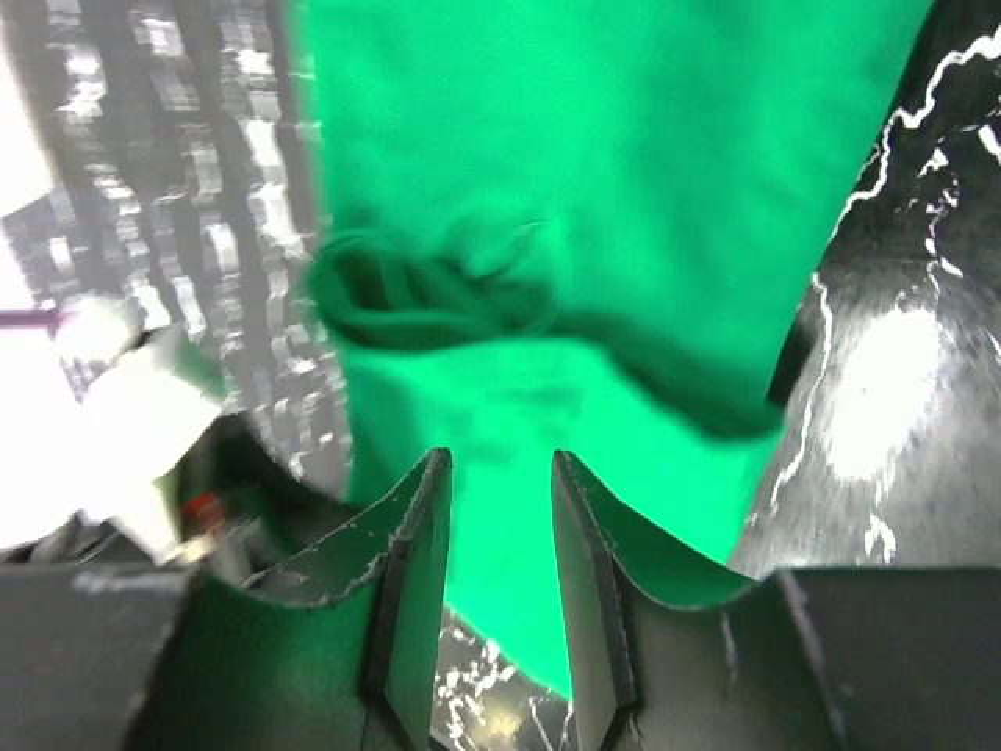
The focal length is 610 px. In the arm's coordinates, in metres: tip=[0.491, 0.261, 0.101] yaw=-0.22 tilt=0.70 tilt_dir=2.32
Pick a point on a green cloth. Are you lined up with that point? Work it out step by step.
Green cloth: at (585, 194)
Going straight down, the gripper lands at: (618, 362)
Offset right in the picture ≈ -0.018 m
Offset up in the picture ≈ 0.049 m
Picture right, in the arm's axes = (cos(yaw), sin(yaw)) = (cos(-0.22), sin(-0.22)) = (0.976, -0.218)
Picture up, in the arm's axes = (-sin(yaw), cos(yaw)) = (0.218, 0.976)
Move = offset right × picture right + offset up × picture up = -0.018 × (0.976, -0.218) + 0.049 × (0.218, 0.976) = (-0.007, 0.052) m
Goal = tip + move = (0.491, 0.261) + (-0.007, 0.052) = (0.484, 0.313) m
Length of the move = √((-0.007)² + 0.052²) = 0.052 m
Lined up (within 0.02 m)? 0.052 ≥ 0.02, so no
